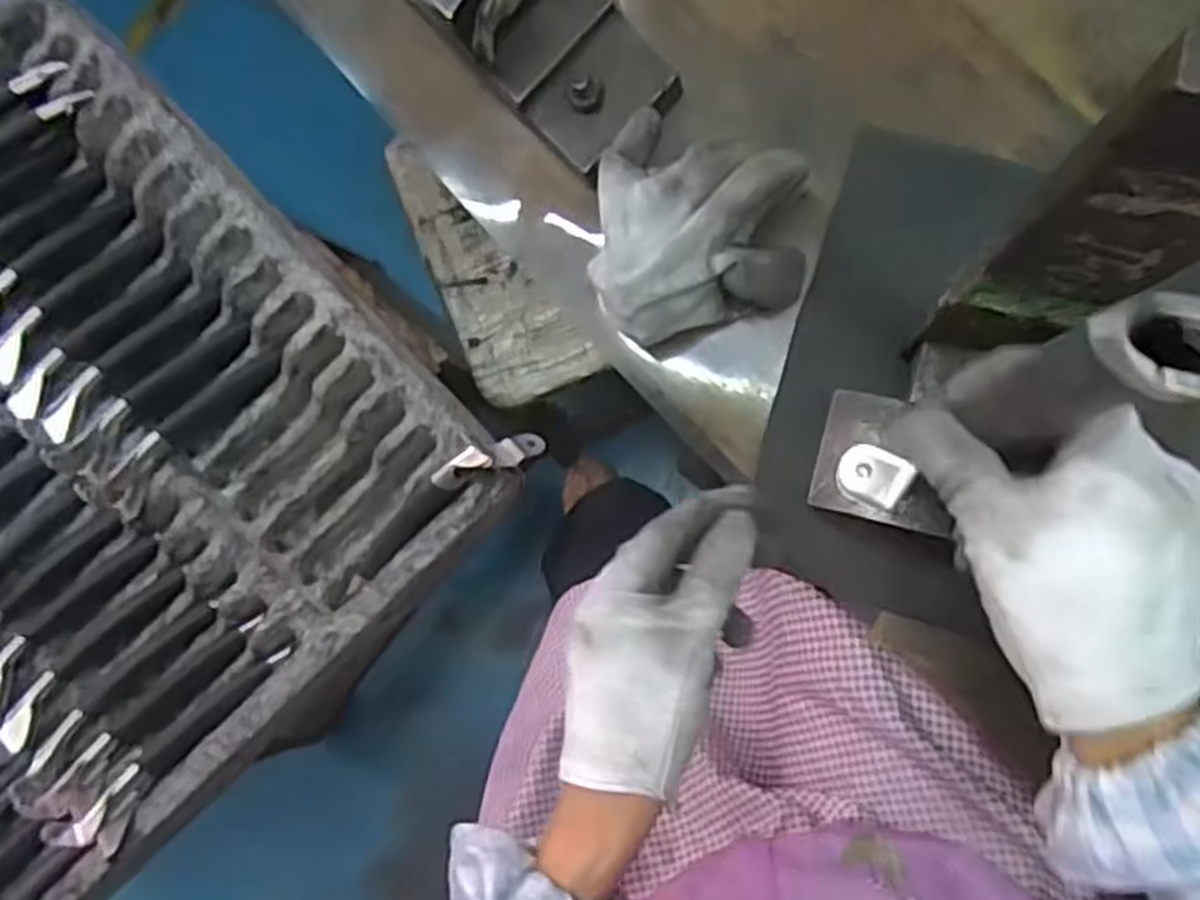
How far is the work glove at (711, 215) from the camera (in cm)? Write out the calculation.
Edges: (649, 108), (649, 349)
True size ≈ 10.5 cm
Size in the image = 349 - 108 = 241 px
Focal length ≈ 910 px
Depth = focal length * true size / size in the image = 910 * 10.5 / 241 = 39.6 cm
